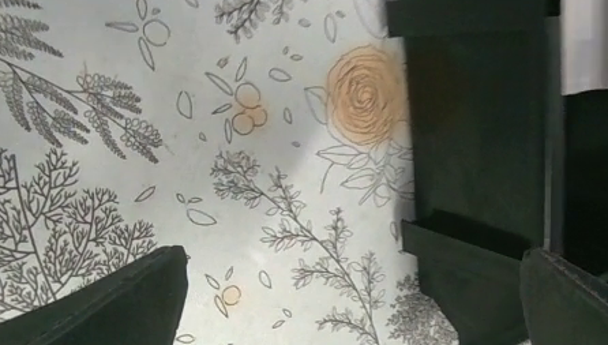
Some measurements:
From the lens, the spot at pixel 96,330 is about 10.2cm away.
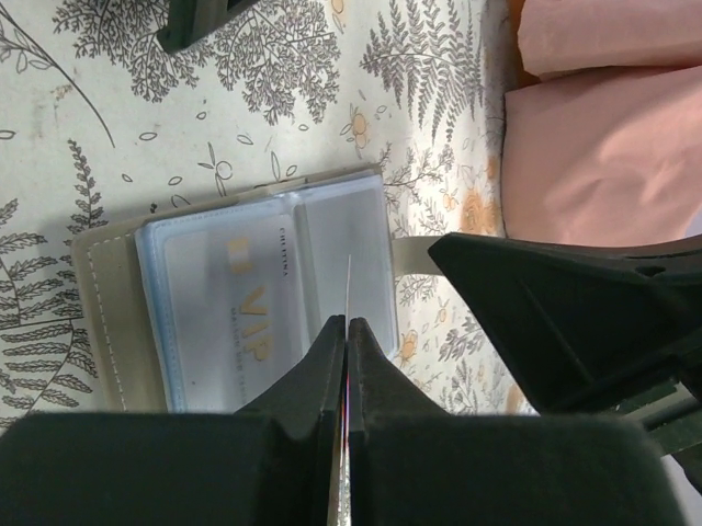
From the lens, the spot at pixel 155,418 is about 3.4cm away.
